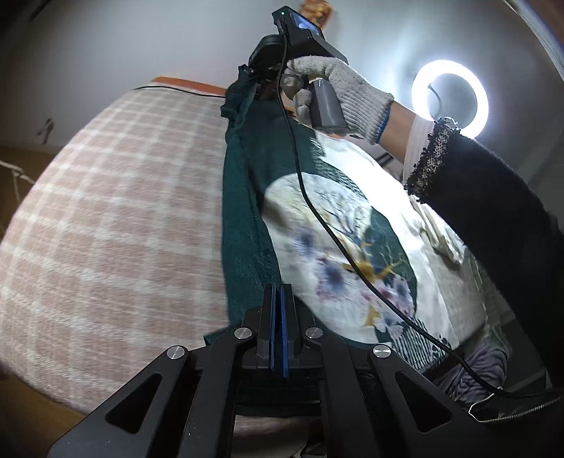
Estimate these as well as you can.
Range to the checked blanket at (105, 218)? In metres, please. Answer in JSON.
Answer:
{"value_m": 0.159}
Compute the depth of the spot at pixel (459, 296) in camera coordinates. In metres, please. Answer in JSON.
Answer:
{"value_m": 0.409}
How far into the scene is the spot at pixel (401, 88), counting from the camera? In metres, please. Answer in JSON.
Answer:
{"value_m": 0.451}
Straight-line distance, the spot at pixel (144, 334) to the checked blanket at (105, 218)? In metres, please. Answer in JSON.
Answer:
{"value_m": 0.116}
Does the spot at pixel (103, 232) sit beyond the 0.3 meters mark from the camera? Answer in JSON.
Answer:
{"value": false}
camera to the spot at pixel (144, 334) longer than camera to the spot at pixel (269, 168)? Answer in JSON.
Answer:
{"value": false}
Taking depth into account, what's the distance between the spot at pixel (459, 296) and the spot at pixel (227, 69)? In metres, please. Answer in JSON.
Answer:
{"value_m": 0.830}
Checking: how far is the spot at pixel (381, 85) from my camera right now? In metres, please. Answer in JSON.
Answer:
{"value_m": 0.453}
